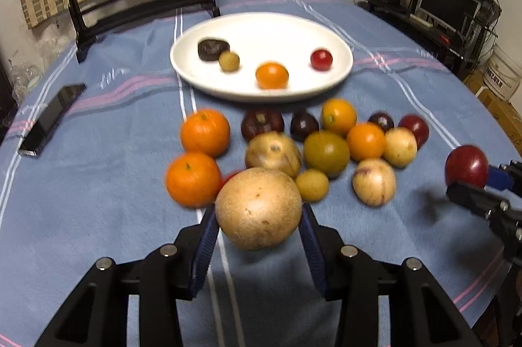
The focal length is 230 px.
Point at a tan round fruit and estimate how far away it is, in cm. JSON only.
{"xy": [258, 207], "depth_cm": 10.0}
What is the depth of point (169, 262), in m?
0.070
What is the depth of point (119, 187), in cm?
18.2
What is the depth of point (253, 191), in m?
0.104
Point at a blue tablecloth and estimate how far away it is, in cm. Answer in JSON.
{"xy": [93, 211], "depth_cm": 16.3}
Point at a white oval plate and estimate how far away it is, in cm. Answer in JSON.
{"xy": [338, 47], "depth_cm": 29.9}
